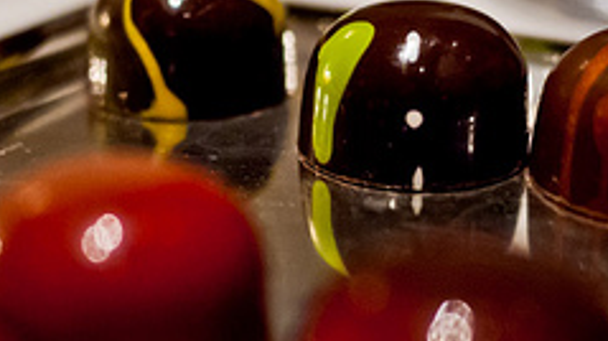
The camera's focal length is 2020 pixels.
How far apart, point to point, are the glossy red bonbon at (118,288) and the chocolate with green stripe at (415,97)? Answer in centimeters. Around 5.6 cm.
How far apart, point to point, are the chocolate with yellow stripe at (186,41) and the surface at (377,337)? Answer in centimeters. Around 7.9 cm.
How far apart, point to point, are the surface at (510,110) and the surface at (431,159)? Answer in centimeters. Around 1.2 cm.
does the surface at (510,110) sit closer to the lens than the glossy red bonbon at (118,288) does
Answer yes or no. No.
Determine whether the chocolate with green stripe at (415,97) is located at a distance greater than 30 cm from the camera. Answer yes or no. No.
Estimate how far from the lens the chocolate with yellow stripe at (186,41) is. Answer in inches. Around 10.2 in.
